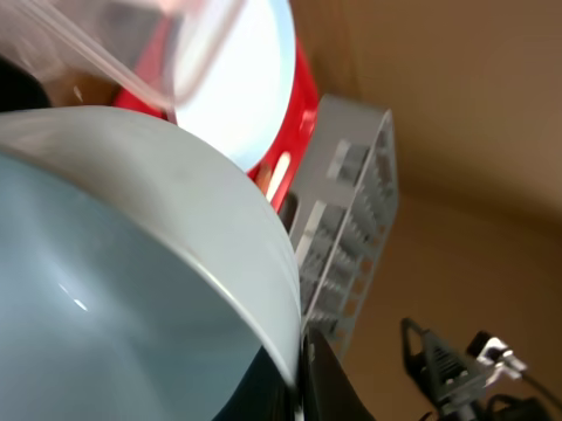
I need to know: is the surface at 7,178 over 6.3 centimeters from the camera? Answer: yes
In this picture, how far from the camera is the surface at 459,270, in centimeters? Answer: 97.8 centimeters
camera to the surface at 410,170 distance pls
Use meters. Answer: 0.940 meters
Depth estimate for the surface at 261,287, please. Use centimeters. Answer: 7.8 centimeters
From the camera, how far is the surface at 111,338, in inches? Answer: 5.6 inches
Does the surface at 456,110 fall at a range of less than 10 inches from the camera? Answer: no
